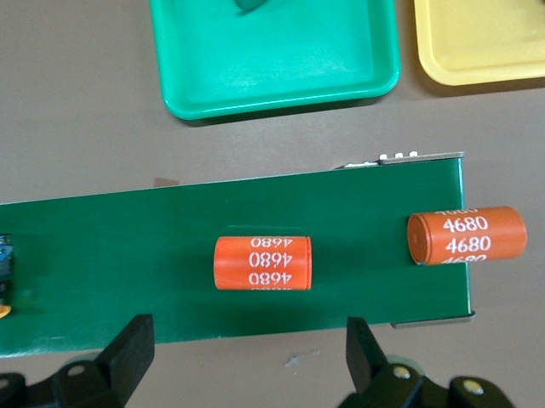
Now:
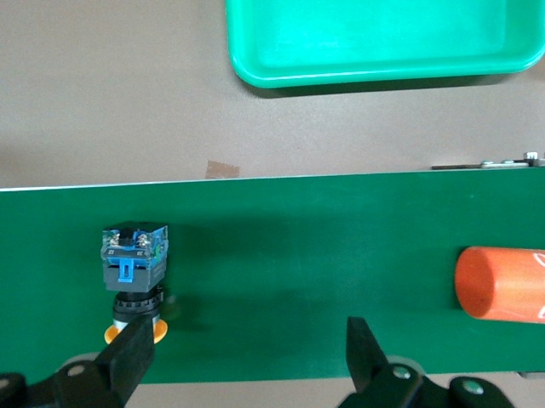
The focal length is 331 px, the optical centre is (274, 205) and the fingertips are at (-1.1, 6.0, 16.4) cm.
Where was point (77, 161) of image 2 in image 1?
[56, 182]
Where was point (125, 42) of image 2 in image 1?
[87, 92]
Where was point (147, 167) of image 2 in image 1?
[108, 185]
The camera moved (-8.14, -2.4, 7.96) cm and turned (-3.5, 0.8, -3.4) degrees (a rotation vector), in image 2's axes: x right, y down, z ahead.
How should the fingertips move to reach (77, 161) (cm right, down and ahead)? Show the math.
Match in image 1: (56, 182)
Lens distortion: small, but the parallax is too slight for a reliable depth
Depth ≈ 29.5 cm
Right of the camera ≈ -17.8 cm
Down from the camera ≈ -4.0 cm
From the fingertips = (right, down, depth) − fingertips = (-17.8, -4.0, 29.5) − (-1.1, 6.0, 16.4) = (-16.7, -10.0, 13.1) cm
Is that point where the fingertips would close? no
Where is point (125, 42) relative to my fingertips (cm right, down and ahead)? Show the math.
Match in image 1: (87, 92)
Lens distortion: small
Corrected for the turn = (87, 92) rotated by (3.5, -0.8, 3.4) degrees = (84, 56)
Disparity in x = 84 − 125 = -41 px
Pixels from centre = 84 − 274 = -190 px
Depth = (focal length × move right − pixels from centre × move ahead) ÷ disparity = (331 × (-8.14) − (-190) × 7.96) ÷ (-41) = (-2694.34 − (-1512.4)) ÷ (-41) = -1181.94 ÷ (-41) = 28.8 cm
Right of the camera ≈ -13.2 cm
Down from the camera ≈ -14.4 cm
From the fingertips = (right, down, depth) − fingertips = (-13.2, -14.4, 28.8) − (-1.1, 6.0, 16.4) = (-12.1, -20.4, 12.4) cm
Is that point where the fingertips would close? no
